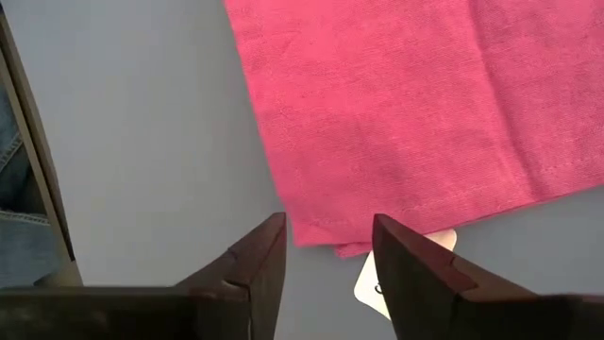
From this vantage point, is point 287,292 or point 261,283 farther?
point 287,292

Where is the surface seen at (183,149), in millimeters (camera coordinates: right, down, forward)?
(-66, -12, 169)

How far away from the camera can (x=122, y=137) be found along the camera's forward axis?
0.577ft

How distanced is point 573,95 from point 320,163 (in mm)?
116

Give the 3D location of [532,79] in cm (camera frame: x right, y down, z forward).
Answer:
(10.3, -4.1, 13.7)

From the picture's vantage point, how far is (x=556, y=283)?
13.9 cm

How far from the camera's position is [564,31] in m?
0.134

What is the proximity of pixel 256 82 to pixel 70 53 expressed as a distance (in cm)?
12.1

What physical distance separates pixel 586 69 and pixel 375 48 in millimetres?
91

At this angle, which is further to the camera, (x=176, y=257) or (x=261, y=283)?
(x=176, y=257)

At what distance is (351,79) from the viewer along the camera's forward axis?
0.493 feet

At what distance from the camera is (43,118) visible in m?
0.186

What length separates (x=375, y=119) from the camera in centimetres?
14.7

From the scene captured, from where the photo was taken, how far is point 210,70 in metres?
0.166

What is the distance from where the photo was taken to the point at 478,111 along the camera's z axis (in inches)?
5.54

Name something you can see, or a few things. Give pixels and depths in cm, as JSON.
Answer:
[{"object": "white tag", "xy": [369, 288], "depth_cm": 15.2}]

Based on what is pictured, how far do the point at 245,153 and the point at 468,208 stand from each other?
11.2cm
